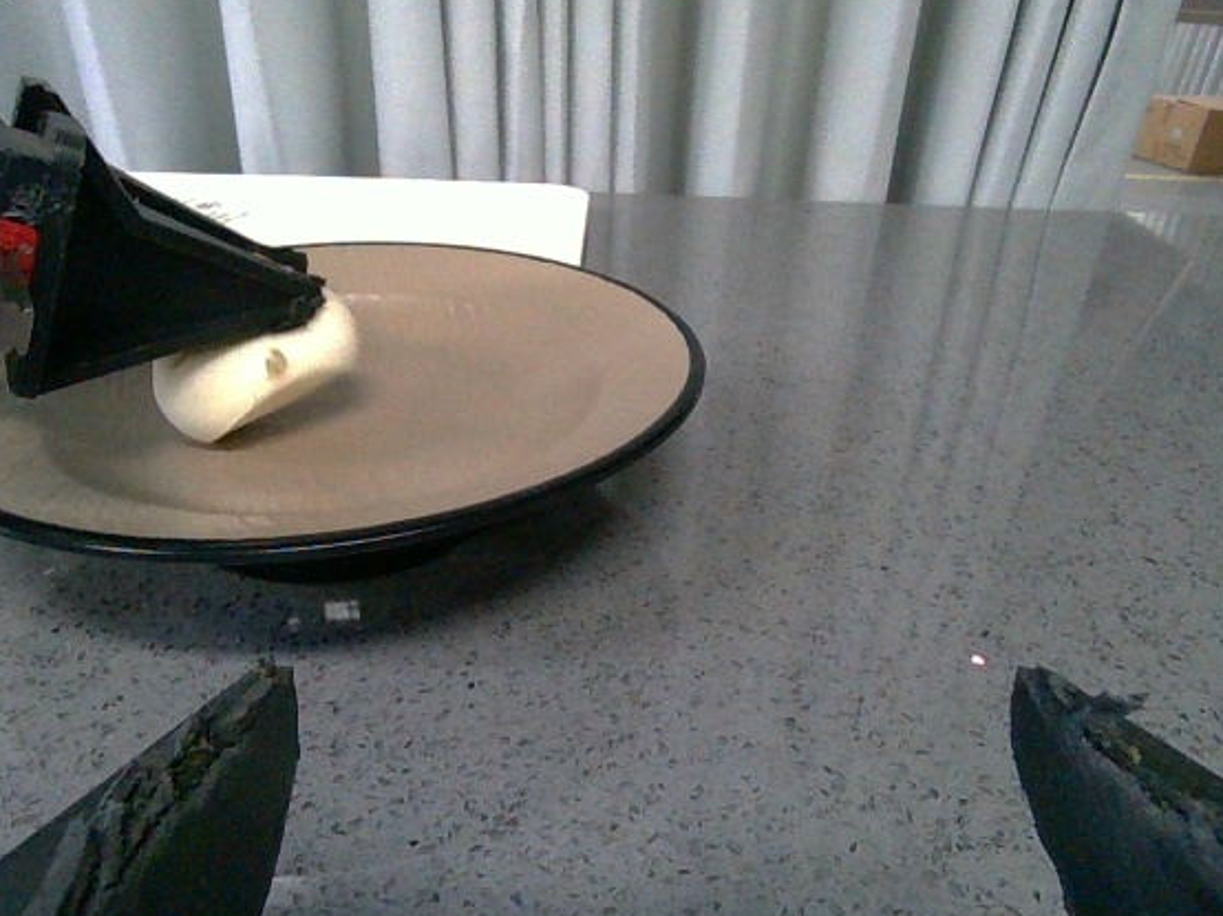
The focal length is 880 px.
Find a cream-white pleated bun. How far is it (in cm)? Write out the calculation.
Position in the image: (217, 389)
Endpoints: (162, 410), (356, 335)
Size in pixels = sqrt((356 - 162)**2 + (410 - 335)**2) = 208 px
Actual size ~ 5.9 cm
Depth = focal length * actual size / size in pixels = 880 * 5.9 / 208 = 25.0 cm
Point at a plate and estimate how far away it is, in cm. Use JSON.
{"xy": [515, 378], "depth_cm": 30.3}
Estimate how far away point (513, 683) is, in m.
0.209
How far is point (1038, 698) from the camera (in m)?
0.095
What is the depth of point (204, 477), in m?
0.251
